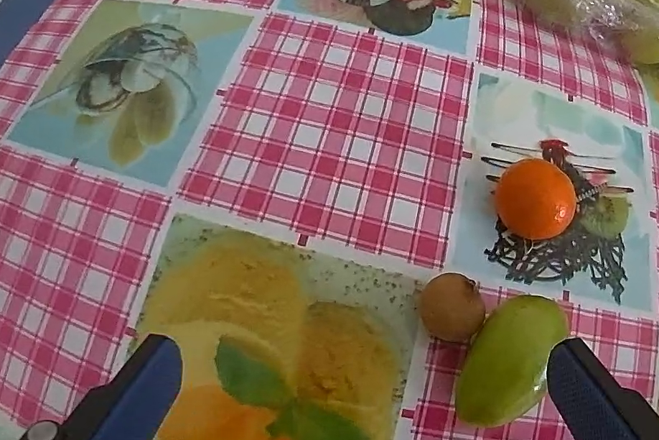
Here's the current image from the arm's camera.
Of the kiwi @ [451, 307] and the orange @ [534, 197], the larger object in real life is the orange.
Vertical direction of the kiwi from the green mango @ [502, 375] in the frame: up
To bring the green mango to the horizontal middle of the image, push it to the left.
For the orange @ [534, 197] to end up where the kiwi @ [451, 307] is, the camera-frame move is 39 millimeters to the left, 41 millimeters down and 16 millimeters back.
